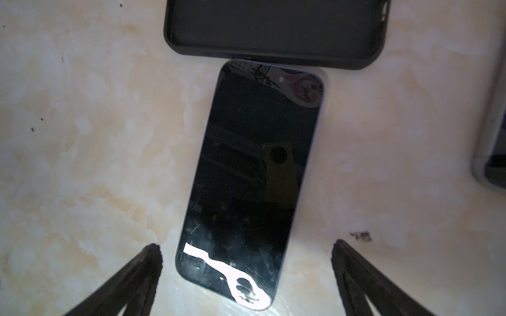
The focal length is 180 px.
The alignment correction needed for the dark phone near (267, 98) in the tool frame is 0.016 m right and 0.063 m up.
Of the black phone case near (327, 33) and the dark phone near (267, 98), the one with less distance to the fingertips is the dark phone.
